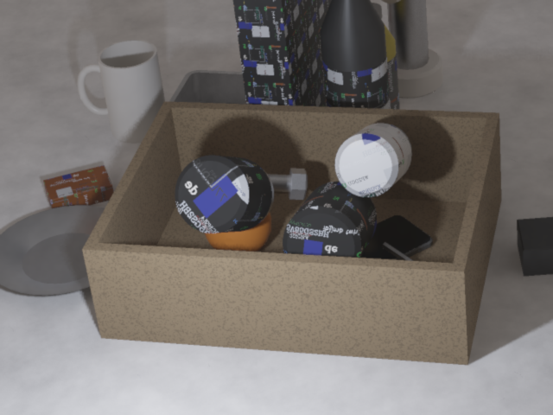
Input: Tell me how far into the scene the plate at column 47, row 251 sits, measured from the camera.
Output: About 1.84 m from the camera.
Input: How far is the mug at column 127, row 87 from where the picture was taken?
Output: It's about 1.98 m away.
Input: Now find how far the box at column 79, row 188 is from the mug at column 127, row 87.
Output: roughly 0.15 m
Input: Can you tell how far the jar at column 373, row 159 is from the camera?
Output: The camera is 1.68 m from the jar at column 373, row 159.
